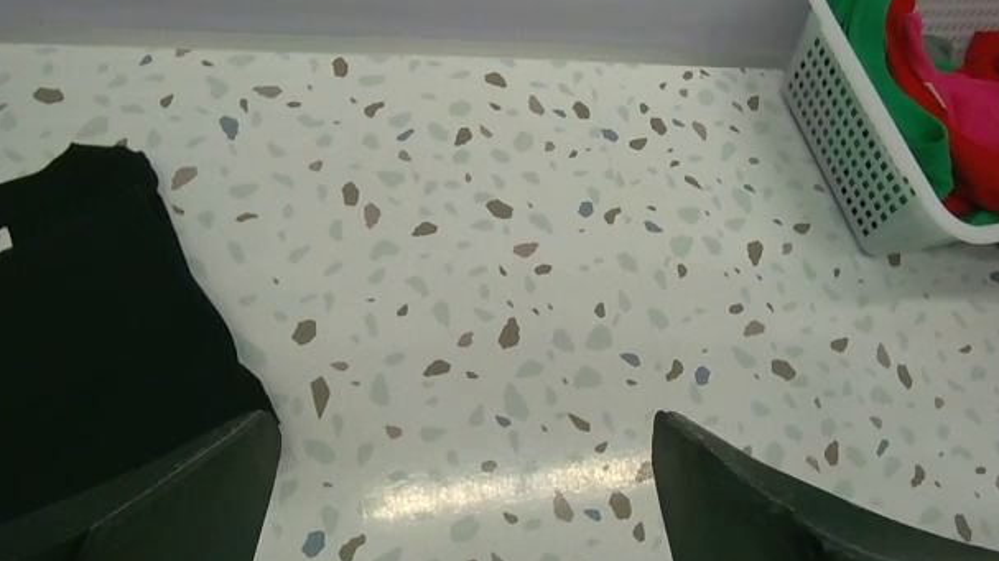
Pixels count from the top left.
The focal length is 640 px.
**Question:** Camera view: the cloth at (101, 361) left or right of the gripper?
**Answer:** Left, that's it.

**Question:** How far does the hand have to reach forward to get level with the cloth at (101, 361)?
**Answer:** It's 15 cm.

